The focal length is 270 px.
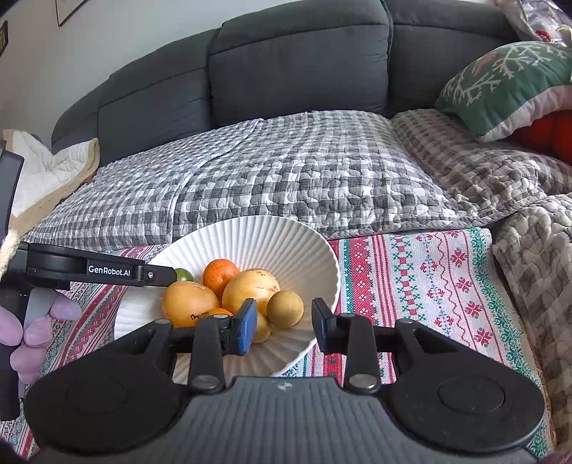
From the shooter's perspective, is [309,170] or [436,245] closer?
[436,245]

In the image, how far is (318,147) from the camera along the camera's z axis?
38.9 cm

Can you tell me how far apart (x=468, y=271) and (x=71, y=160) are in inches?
53.60

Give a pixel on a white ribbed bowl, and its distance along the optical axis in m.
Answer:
(250,235), 0.281 m

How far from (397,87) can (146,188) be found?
2.162ft

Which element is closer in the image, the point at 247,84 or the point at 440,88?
the point at 440,88

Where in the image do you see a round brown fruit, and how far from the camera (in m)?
(284, 308), 0.183 m

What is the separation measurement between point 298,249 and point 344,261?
45mm

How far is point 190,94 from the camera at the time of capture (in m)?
0.758

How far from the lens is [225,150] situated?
491mm

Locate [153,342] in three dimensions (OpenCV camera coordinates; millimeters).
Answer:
(-41, 31, 72)

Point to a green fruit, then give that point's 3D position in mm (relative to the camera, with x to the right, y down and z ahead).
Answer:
(183, 274), at (-90, 29, 228)

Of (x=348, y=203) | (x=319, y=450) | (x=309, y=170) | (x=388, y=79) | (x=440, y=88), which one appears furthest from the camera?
(x=388, y=79)

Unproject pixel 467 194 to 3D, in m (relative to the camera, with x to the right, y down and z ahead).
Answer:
(0.209, -0.054, 0.246)

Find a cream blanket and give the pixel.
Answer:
[46, 171]

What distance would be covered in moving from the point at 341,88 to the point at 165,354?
28.56 inches

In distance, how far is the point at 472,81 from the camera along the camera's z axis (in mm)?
285

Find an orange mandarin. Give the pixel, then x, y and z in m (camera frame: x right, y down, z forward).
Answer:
[219, 273], at (-0.058, 0.028, 0.235)

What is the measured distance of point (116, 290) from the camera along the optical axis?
30.2cm

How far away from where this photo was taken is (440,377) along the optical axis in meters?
0.051

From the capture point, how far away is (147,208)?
1.185 feet

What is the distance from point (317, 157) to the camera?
1.159 feet
